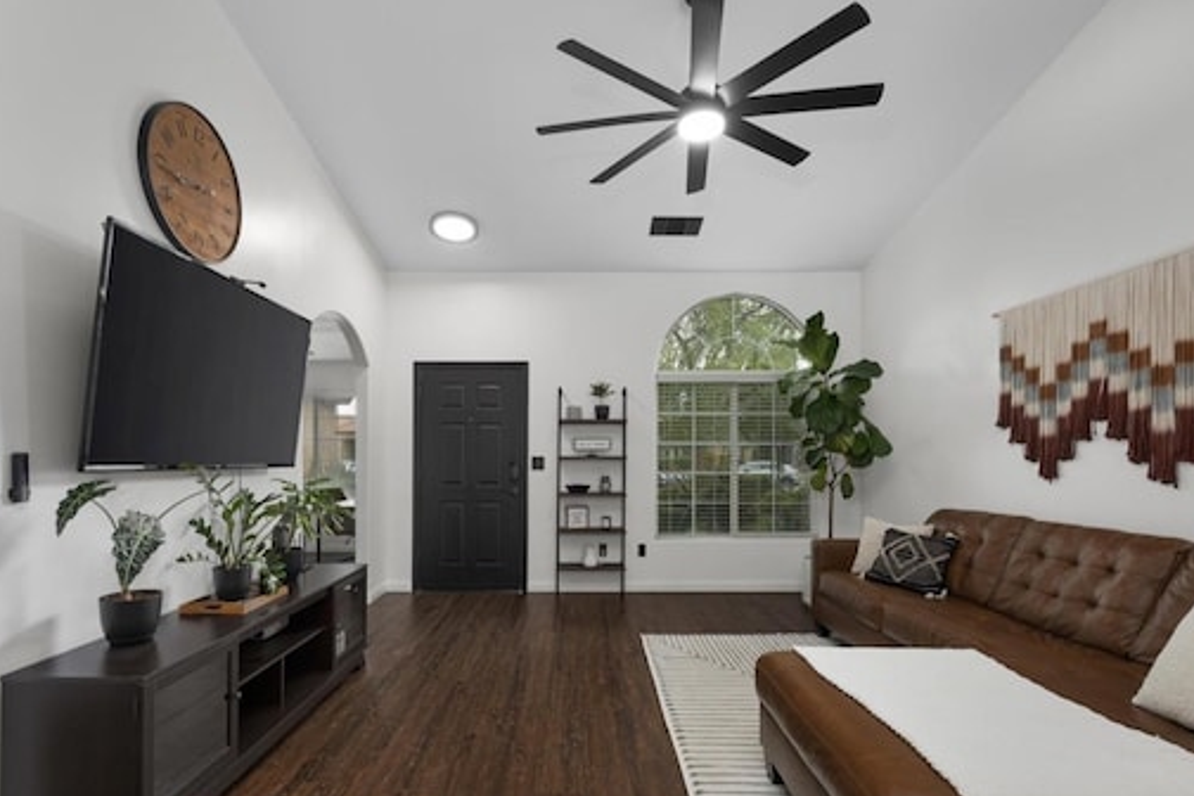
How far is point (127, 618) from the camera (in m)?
1.978
